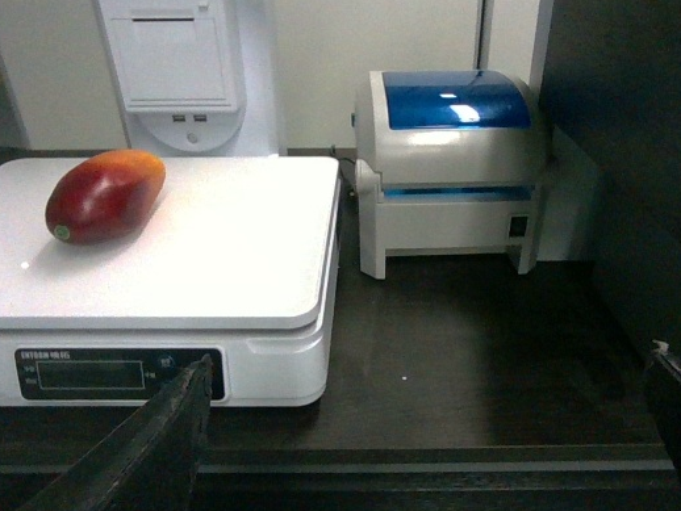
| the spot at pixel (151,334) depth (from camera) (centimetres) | 33.5 |
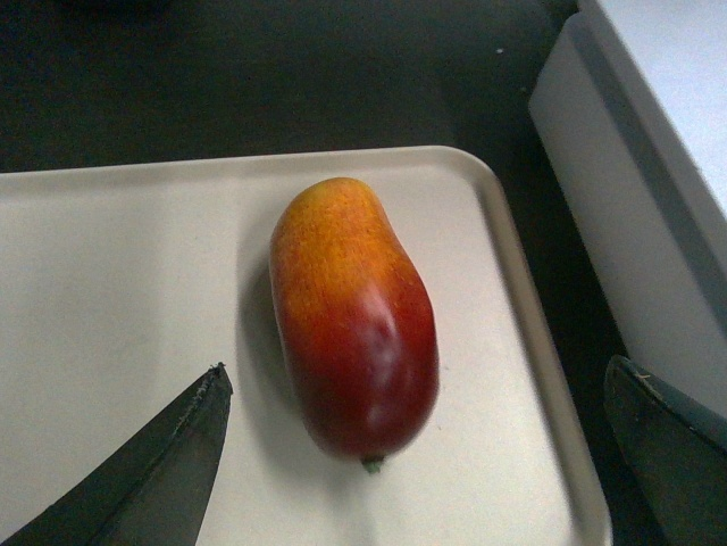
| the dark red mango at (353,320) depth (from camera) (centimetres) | 15.4 |
